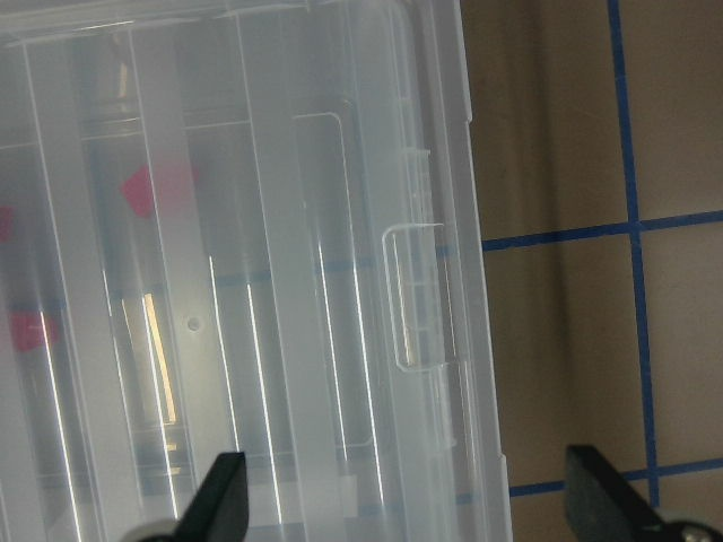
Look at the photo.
- Give me the range from the camera to the surface at (234, 199).
- 41.4 centimeters
- Tell me the distance between the camera and the surface at (581, 505).
- 13.6 centimeters
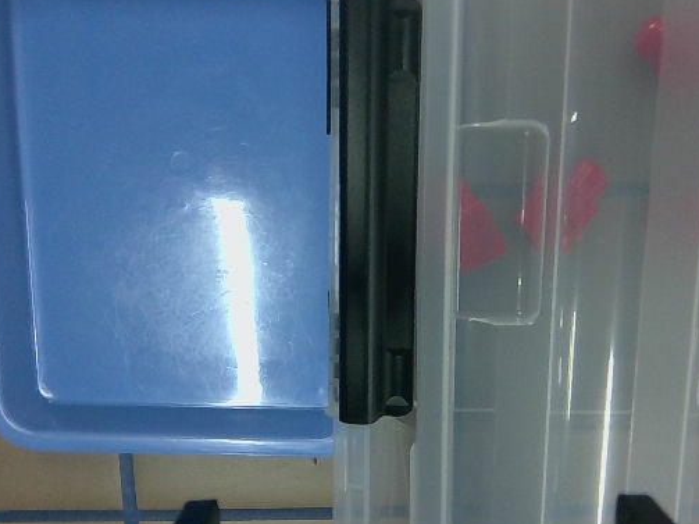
- Give me the range from the camera to the surface at (273, 309).
- 44.9 centimeters
- Tell me the distance between the camera and the surface at (110, 181).
- 43.6 centimeters
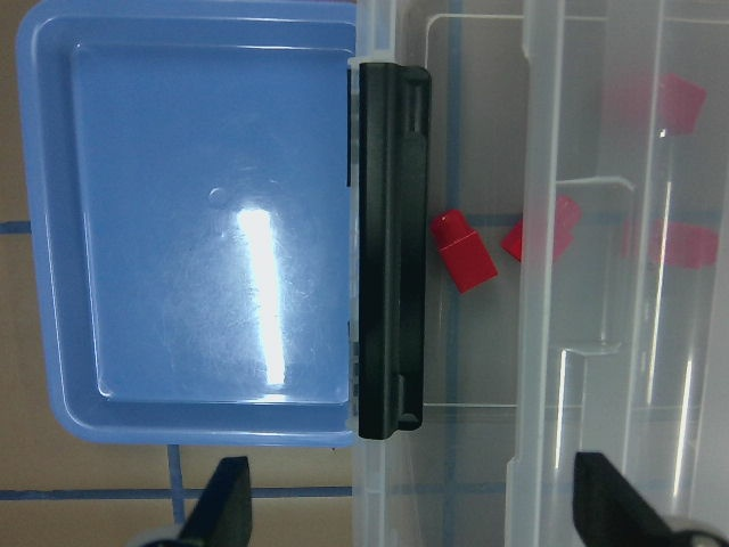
- Give me the range from the camera to the surface at (136, 361).
- 43.3 centimeters
- Tell me the distance between the camera and the surface at (32, 434).
- 44.7 centimeters
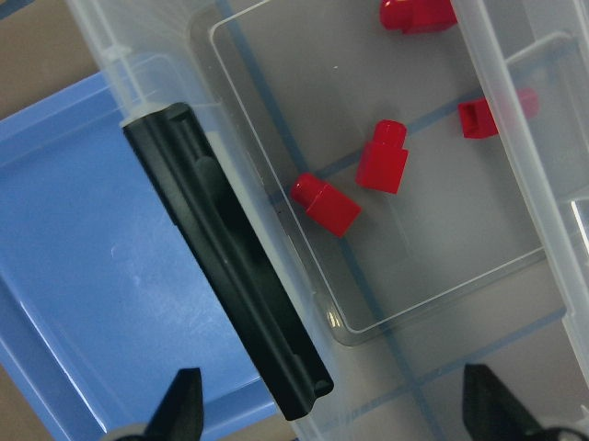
- Give me the range from the camera to the surface at (445, 423).
- 44.7 centimeters
- Tell me the distance between the camera and the surface at (482, 190).
- 39.3 centimeters
